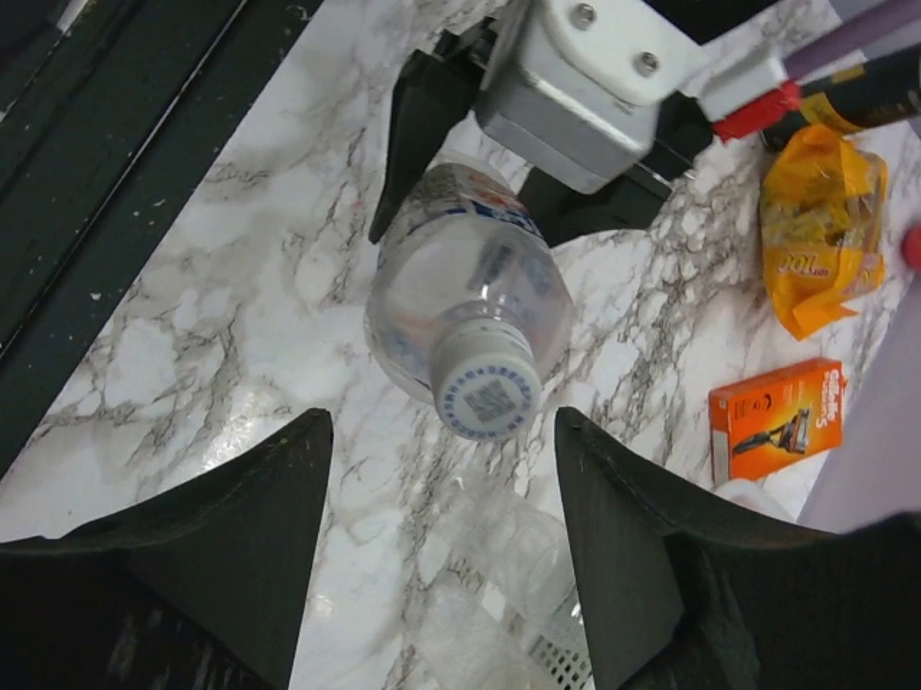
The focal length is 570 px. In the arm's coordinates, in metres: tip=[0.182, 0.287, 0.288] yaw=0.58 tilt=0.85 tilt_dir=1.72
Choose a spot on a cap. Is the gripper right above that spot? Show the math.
Cap: pixel (484, 377)
Where the gripper would land: (434, 418)
Offset right in the picture ≈ 0.010 m
Offset up in the picture ≈ 0.012 m
Picture right, in the arm's axes = (cos(yaw), sin(yaw)) = (cos(0.58), sin(0.58)) = (0.836, 0.548)
Picture up, in the arm's axes = (-sin(yaw), cos(yaw)) = (-0.548, 0.836)
Move = offset right × picture right + offset up × picture up = 0.010 × (0.836, 0.548) + 0.012 × (-0.548, 0.836) = (0.002, 0.016) m
Goal = tip + move = (0.182, 0.287) + (0.002, 0.016) = (0.184, 0.303) m
Distance to move = √(0.002² + 0.016²) = 0.016 m
Lined up (within 0.02 m)? 0.016 < 0.02, so yes
